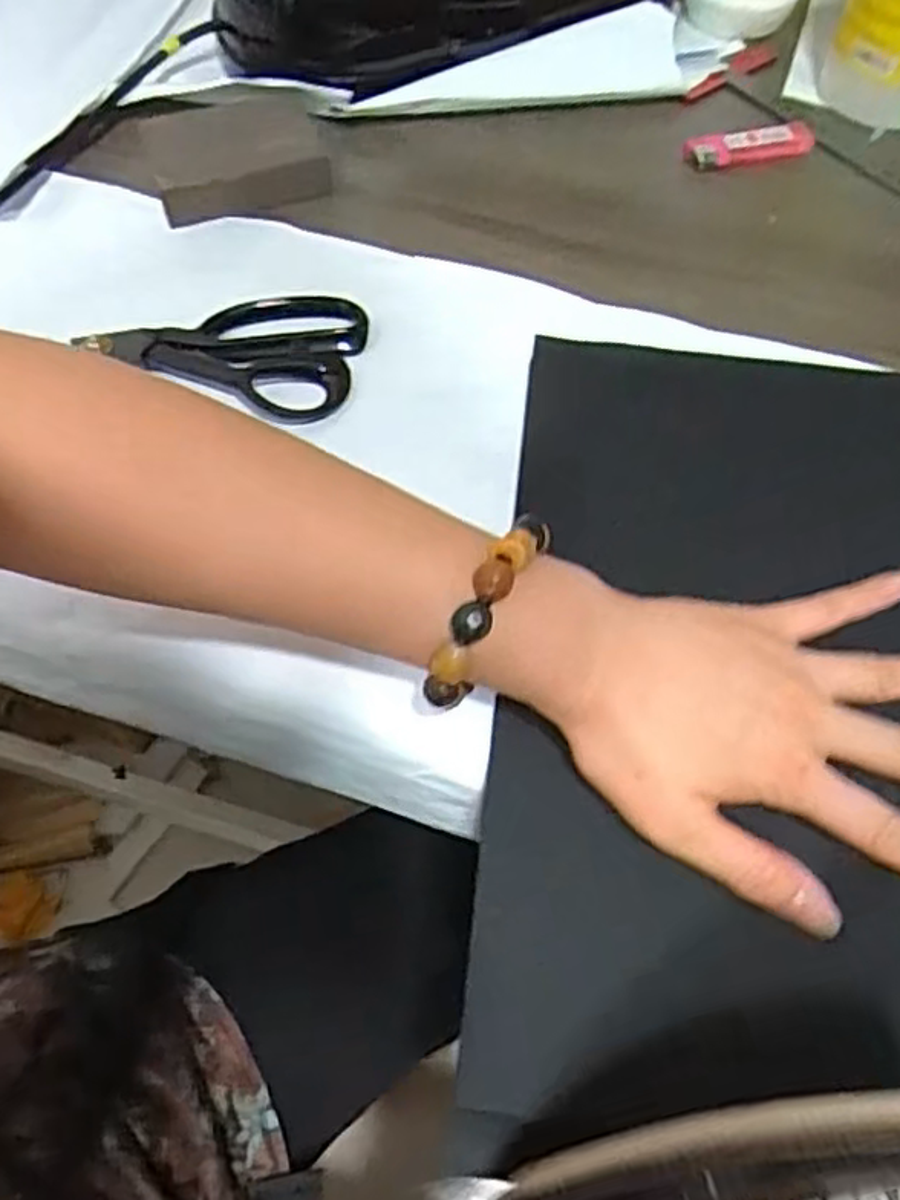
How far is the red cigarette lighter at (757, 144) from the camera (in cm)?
54.2
